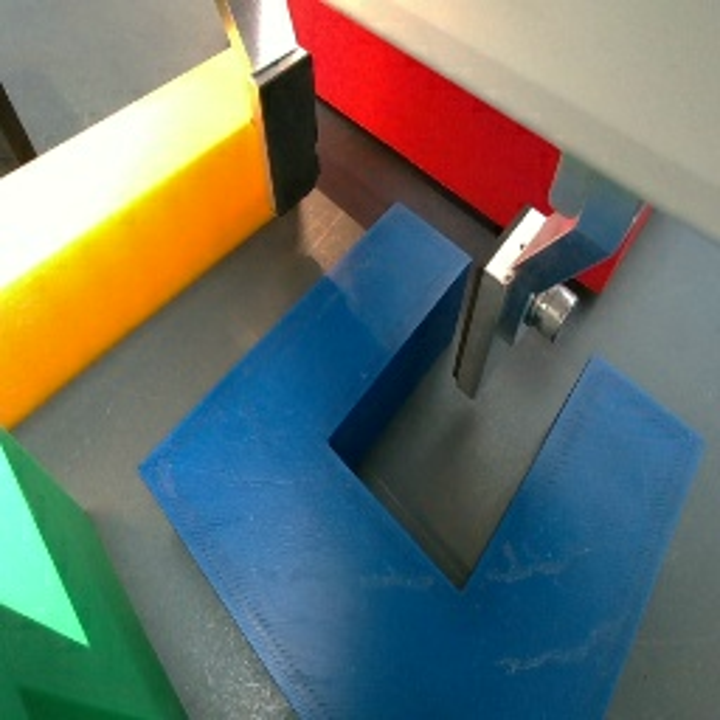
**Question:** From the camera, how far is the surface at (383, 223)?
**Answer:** The camera is 5.6 inches from the surface at (383, 223).

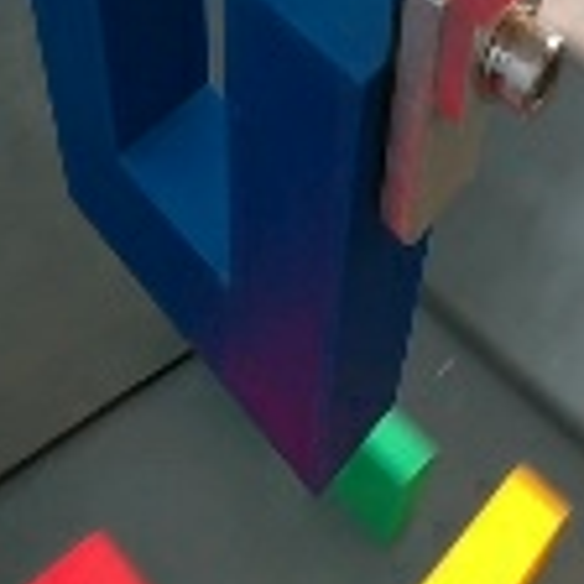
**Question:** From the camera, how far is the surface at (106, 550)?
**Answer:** The camera is 15.3 inches from the surface at (106, 550).

